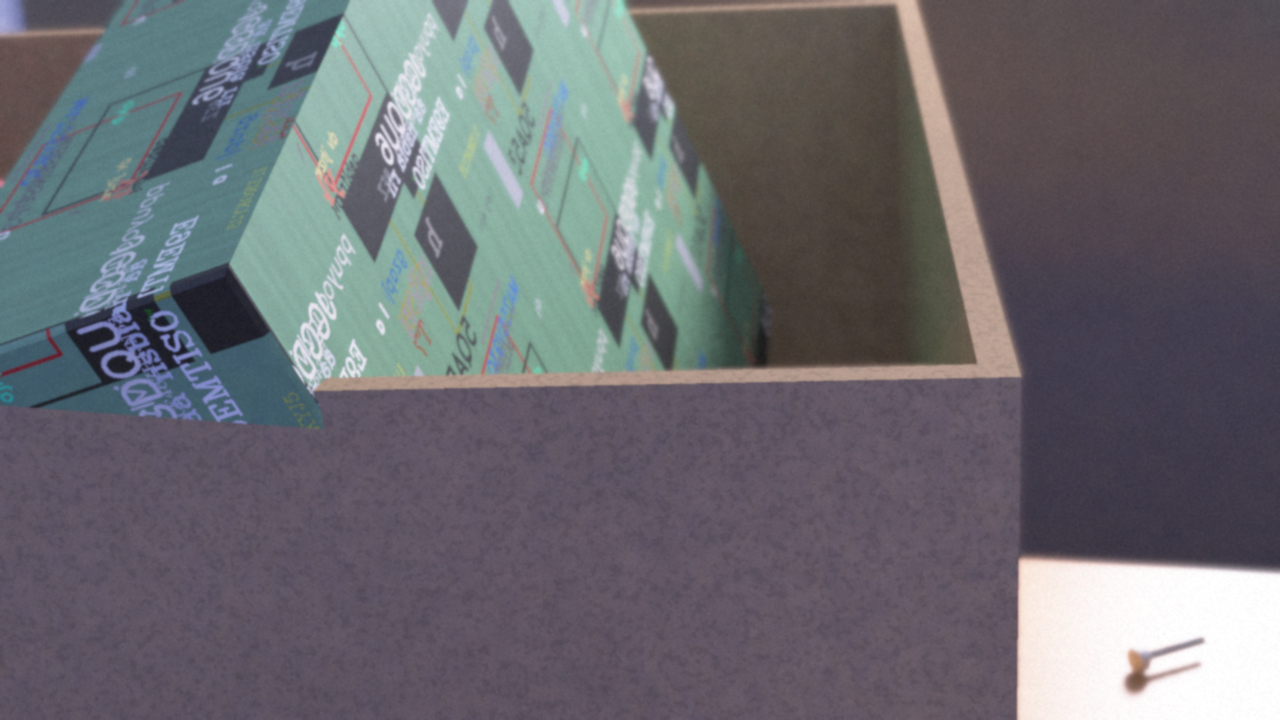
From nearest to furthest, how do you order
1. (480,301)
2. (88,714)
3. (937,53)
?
1. (88,714)
2. (480,301)
3. (937,53)

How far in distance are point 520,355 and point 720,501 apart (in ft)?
0.264

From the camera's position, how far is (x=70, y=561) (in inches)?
11.04

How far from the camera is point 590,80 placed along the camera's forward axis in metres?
0.422

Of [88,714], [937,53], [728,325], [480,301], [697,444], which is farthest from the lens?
[937,53]

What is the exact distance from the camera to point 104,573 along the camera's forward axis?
0.281 m

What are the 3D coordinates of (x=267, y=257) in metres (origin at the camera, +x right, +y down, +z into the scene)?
(-0.049, -0.013, 0.268)

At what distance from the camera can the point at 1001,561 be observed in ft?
0.883

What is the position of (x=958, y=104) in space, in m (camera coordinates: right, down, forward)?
(0.131, -0.105, 0.847)

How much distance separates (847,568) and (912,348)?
216 millimetres

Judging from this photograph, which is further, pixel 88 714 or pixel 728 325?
pixel 728 325

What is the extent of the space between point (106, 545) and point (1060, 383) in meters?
0.646

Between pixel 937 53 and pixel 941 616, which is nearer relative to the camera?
pixel 941 616

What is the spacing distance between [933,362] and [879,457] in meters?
0.120

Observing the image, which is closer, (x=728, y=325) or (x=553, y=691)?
(x=553, y=691)

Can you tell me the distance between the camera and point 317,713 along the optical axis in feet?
0.935

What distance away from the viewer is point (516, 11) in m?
0.391

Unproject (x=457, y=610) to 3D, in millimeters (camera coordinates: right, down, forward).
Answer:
(-25, 34, 278)

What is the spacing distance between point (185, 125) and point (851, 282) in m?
0.289

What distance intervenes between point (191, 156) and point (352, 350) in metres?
0.038

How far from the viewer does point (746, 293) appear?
19.25 inches

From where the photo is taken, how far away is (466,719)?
0.283 metres

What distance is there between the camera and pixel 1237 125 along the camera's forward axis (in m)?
0.820
